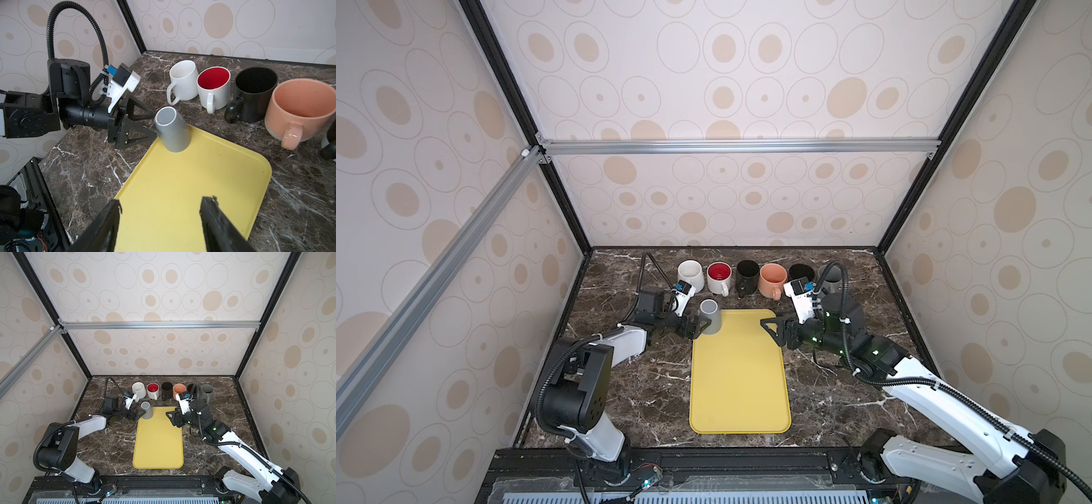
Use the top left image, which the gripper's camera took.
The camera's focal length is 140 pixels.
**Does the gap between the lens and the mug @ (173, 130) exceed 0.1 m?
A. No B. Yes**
B

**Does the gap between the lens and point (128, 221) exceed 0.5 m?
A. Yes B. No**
B

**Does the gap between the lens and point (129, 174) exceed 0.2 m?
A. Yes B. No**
A

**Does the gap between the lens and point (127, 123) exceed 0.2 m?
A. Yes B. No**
A

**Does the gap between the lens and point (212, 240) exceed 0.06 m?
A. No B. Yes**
B

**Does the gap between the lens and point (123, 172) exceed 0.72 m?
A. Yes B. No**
B

